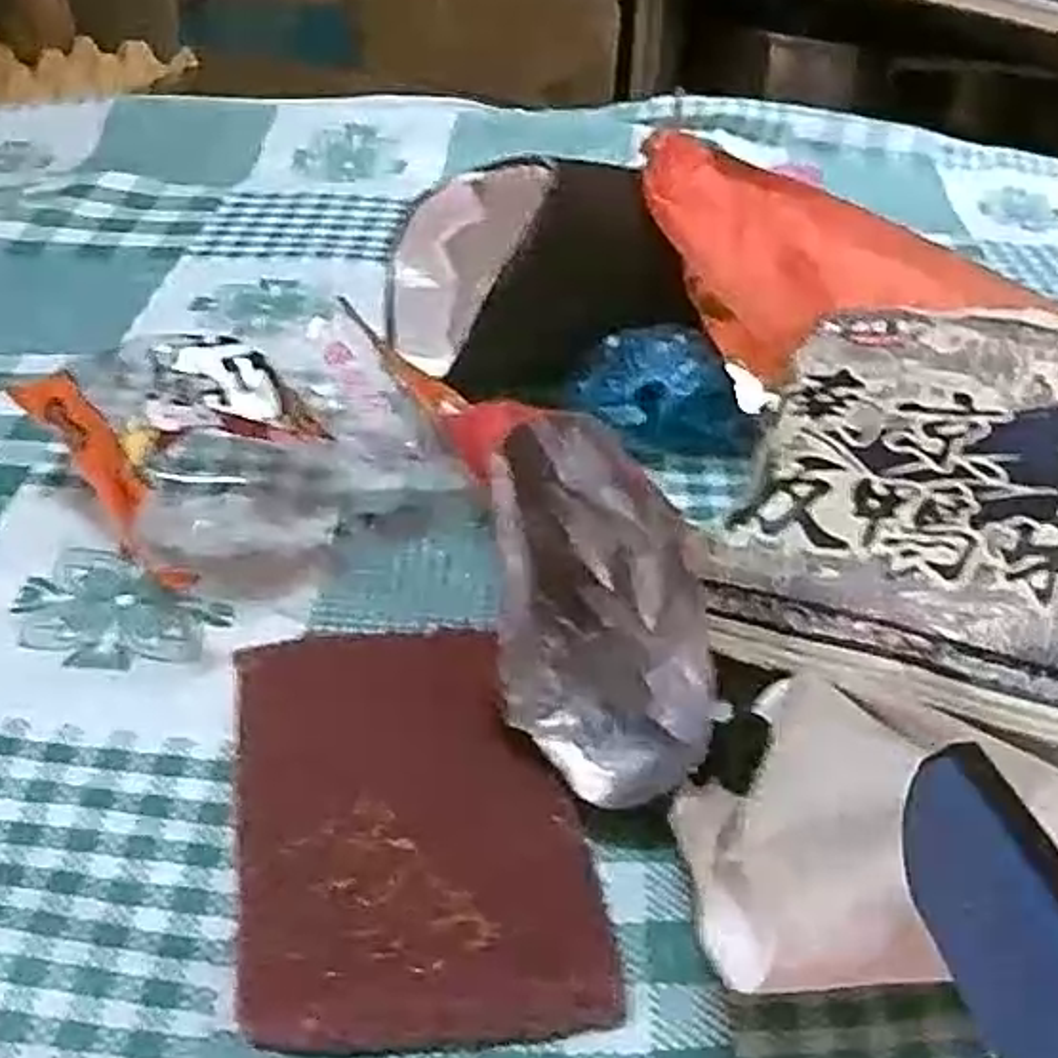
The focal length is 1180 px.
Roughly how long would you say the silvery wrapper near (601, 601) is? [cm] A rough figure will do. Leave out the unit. 6
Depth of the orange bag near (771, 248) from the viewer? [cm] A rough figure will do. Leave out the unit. 28
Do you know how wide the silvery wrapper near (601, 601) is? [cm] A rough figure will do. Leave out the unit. 3
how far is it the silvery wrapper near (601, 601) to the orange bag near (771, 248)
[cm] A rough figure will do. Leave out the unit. 13
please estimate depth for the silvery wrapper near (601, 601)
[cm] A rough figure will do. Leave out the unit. 18
